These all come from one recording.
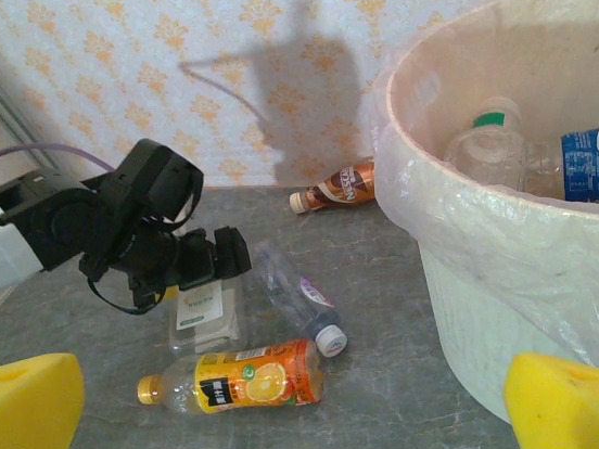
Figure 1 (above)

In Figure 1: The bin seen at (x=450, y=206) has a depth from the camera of 21.5 centimetres.
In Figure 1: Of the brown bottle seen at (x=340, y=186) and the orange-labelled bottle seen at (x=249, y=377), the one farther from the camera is the brown bottle.
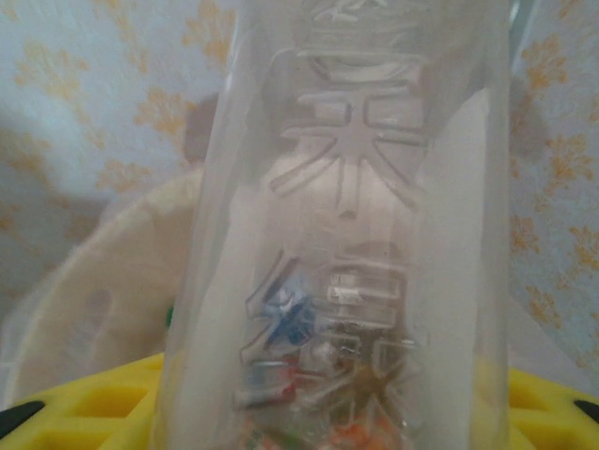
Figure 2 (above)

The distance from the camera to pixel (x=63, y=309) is 22.5 centimetres.
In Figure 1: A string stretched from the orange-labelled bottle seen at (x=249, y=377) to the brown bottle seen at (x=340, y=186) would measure 30.4 centimetres.
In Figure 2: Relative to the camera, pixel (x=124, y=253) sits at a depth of 26.1 centimetres.
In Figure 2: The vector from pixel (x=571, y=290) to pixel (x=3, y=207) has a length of 62.1 centimetres.
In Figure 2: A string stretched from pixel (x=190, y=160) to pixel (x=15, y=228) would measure 21.3 centimetres.
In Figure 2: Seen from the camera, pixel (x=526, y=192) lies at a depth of 42.4 centimetres.
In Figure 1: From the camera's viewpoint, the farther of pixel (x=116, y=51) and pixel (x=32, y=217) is pixel (x=116, y=51).
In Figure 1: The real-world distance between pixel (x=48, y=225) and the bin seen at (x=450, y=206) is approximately 29.3 centimetres.
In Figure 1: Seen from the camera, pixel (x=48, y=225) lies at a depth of 32.5 centimetres.
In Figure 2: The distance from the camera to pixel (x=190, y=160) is 41.0 centimetres.
